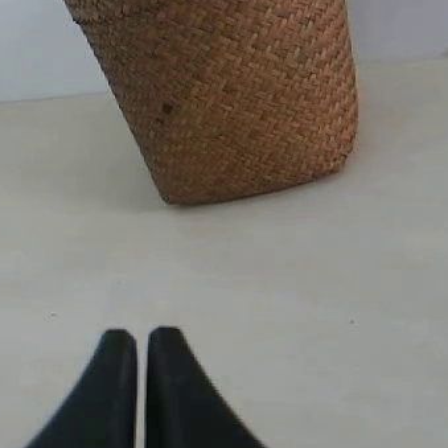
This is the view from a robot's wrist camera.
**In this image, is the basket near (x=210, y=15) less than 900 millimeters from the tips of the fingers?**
yes

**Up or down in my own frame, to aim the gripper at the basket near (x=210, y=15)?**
up

